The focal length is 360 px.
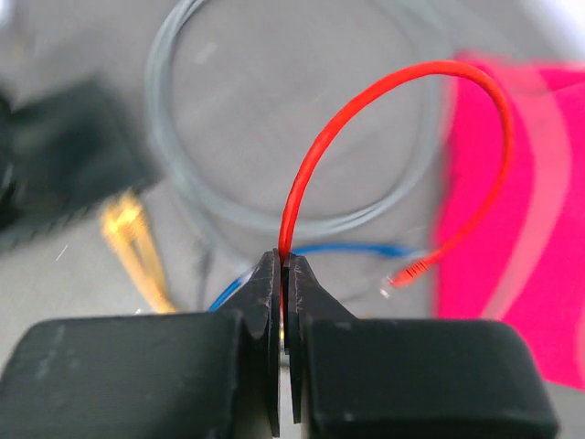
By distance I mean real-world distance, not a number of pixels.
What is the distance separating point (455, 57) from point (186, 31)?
25.5 centimetres

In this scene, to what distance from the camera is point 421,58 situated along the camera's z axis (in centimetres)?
34.2

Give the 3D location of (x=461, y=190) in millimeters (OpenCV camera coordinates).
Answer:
(149, -25, 318)

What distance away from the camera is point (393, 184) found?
330 millimetres

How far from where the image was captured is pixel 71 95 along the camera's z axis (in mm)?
277

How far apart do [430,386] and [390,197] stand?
30.5cm

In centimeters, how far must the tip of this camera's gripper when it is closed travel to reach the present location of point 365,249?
18.5

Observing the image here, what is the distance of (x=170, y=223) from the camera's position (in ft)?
0.999

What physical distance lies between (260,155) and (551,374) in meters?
0.330

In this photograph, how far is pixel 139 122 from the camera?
307 millimetres

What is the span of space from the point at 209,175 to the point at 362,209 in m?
0.138

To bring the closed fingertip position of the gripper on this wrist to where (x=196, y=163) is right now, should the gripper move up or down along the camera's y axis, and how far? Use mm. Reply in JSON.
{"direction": "up", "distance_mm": 66}

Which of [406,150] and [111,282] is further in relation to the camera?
[406,150]

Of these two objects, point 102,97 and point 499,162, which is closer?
point 102,97

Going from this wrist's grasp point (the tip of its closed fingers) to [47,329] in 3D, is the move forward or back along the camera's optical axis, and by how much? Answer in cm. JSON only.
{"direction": "back", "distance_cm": 11.6}

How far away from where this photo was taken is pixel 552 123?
0.329 meters

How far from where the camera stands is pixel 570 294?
32.8 centimetres

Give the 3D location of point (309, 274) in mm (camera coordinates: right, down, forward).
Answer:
(5, 18, 116)

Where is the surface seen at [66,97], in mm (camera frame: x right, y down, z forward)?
(-178, -95, 277)

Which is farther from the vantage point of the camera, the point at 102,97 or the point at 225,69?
the point at 225,69

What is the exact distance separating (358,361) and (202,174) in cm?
29.6

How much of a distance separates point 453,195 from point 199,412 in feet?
1.087

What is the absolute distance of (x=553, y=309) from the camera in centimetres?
32.5

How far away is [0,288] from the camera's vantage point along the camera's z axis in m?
0.285

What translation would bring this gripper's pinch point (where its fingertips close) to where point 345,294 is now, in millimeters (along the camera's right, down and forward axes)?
(49, 49, 169)
